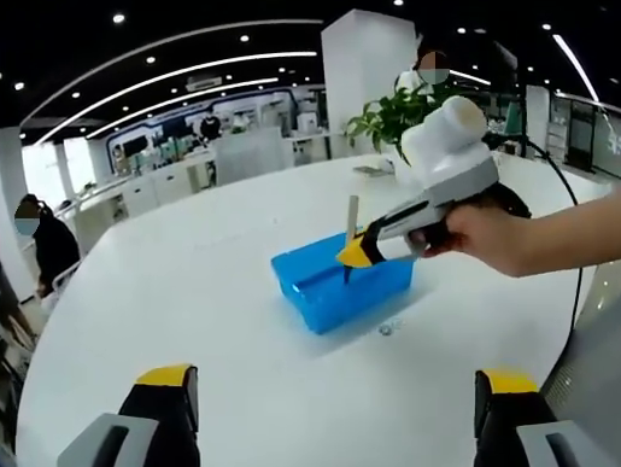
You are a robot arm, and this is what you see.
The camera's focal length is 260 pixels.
[request] Estimate how far from the lens pixel 159,383 is. Give it in cm. Number only.
[reply] 7
[request] Say the depth of pixel 232,117. Give it in cm. Number only.
[reply] 461
[request] Between pixel 316,77 and pixel 130,324, which is at greater depth?
[reply] pixel 316,77
[request] Let me check the distance from pixel 159,383 to pixel 316,77. Give it in cm. Number only.
[reply] 567
[request] What is the true 3D distance from pixel 232,117 to pixel 130,324 (cm)? Number only.
[reply] 512
[request] Farther one, pixel 257,103 or pixel 387,75?
[reply] pixel 257,103
[request] What's the length of the vector from pixel 257,103 to pixel 315,280 (cm)? Number only.
[reply] 518
[request] Tell me how far into the scene pixel 315,280 sits, measured from the camera. Give it in cm. Number only.
[reply] 37
